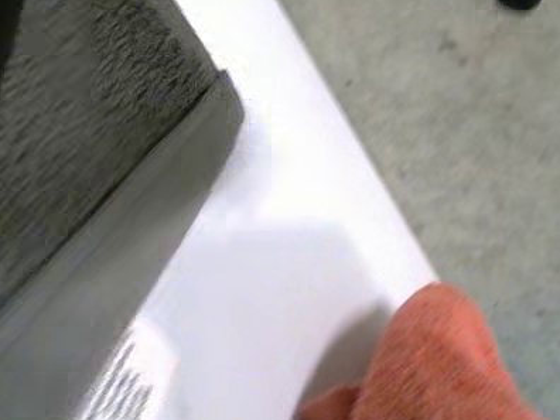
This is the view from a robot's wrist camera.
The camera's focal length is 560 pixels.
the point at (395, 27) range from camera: 0.469m
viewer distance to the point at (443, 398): 0.153m
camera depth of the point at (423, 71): 0.475m
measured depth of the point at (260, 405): 0.185m
